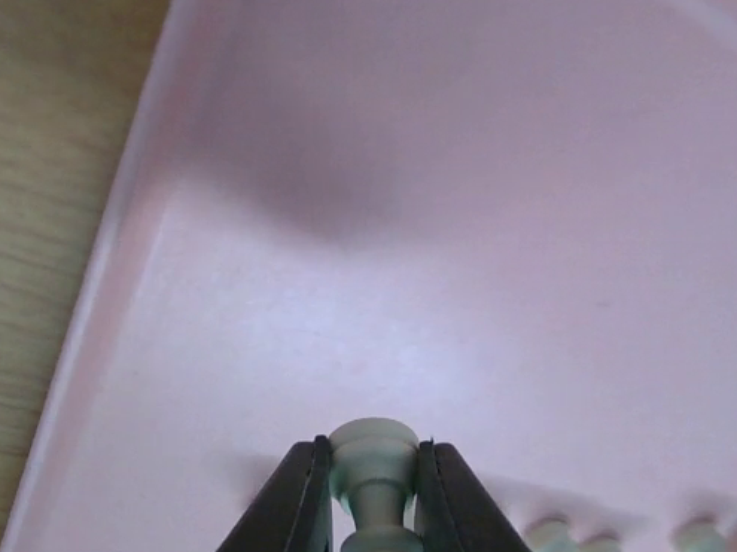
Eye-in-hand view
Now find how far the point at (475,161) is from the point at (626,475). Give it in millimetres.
117 mm

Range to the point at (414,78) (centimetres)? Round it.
10 cm

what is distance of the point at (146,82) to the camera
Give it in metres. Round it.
0.10 m

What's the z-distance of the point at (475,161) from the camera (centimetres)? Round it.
11 cm

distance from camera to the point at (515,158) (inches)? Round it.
5 in

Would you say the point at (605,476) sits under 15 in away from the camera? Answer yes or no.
yes

